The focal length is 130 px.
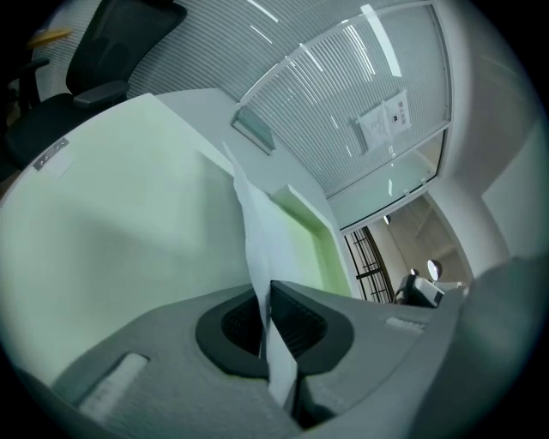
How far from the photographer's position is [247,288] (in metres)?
0.09

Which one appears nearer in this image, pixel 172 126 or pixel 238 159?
pixel 172 126

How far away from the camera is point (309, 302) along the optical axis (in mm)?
69

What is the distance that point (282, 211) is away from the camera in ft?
1.00

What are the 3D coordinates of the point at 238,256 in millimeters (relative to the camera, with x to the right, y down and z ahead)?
(-43, 49, 158)

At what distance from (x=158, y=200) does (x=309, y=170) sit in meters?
1.02

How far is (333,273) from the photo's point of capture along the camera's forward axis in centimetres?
29.0

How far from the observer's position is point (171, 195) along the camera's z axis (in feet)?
0.38

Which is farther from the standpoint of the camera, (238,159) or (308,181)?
(308,181)

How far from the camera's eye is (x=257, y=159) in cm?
36.5

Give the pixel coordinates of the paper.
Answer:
(257, 223)

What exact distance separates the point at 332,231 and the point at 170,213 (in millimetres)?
382

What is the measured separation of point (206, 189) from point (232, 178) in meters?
0.07

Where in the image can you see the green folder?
[129, 197]

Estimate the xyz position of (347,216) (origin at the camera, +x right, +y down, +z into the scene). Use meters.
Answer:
(1.130, -0.029, 1.791)

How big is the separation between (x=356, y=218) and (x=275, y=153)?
183.9cm

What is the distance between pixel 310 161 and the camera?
911mm

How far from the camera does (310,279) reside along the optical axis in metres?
0.24

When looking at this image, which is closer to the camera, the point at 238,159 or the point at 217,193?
the point at 217,193
